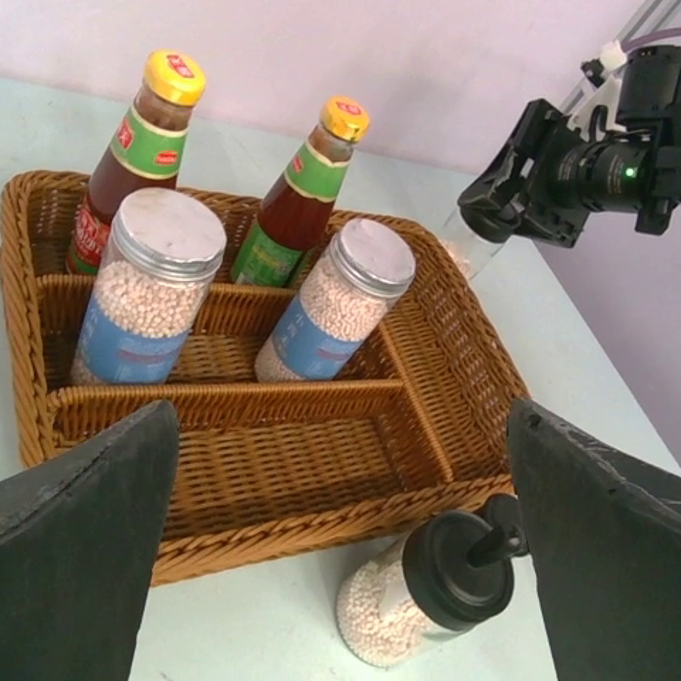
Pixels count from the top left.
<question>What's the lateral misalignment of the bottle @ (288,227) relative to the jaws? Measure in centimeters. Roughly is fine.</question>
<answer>Left by 4 cm.</answer>
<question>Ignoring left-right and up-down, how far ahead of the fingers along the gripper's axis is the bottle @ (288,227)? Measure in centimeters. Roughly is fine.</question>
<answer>27 cm.</answer>
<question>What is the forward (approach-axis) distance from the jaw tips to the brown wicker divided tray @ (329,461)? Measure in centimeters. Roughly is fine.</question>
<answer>14 cm.</answer>
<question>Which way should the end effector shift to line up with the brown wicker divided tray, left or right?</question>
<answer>Left.</answer>
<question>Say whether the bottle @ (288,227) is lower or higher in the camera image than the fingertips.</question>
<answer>Higher.</answer>
